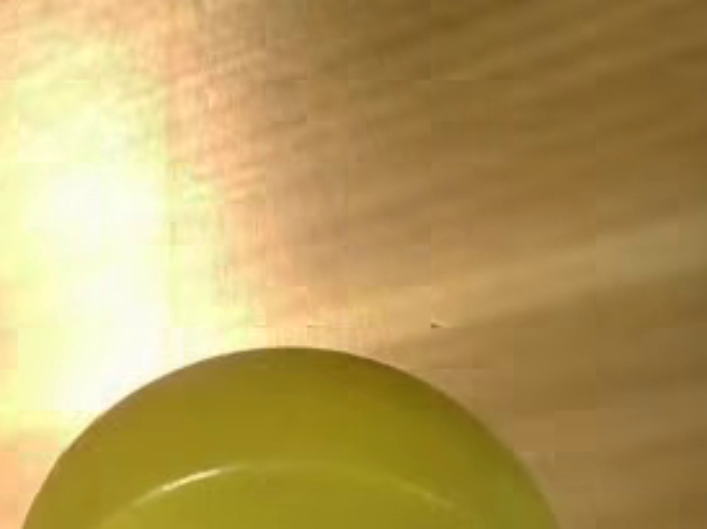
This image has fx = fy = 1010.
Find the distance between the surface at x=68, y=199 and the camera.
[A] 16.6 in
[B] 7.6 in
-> B
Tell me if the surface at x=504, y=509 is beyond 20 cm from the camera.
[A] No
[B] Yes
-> A
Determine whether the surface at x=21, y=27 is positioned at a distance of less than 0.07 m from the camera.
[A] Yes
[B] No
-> B
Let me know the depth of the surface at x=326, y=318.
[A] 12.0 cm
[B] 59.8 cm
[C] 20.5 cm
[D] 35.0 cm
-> C
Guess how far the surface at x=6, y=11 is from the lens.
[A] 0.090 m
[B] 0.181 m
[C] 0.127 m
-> B
